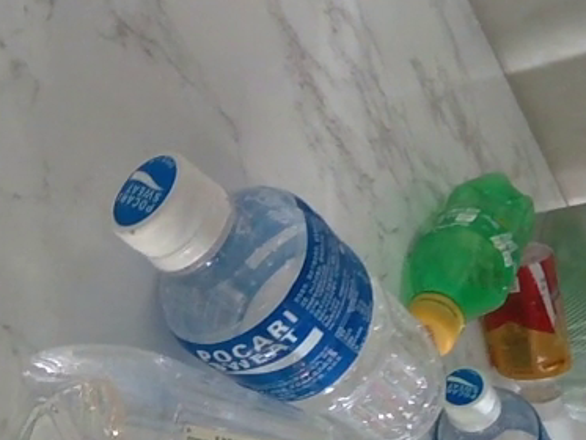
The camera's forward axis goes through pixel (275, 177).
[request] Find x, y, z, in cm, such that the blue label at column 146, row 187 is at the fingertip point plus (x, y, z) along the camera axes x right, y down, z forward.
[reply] (-3.8, -2.7, 8.3)
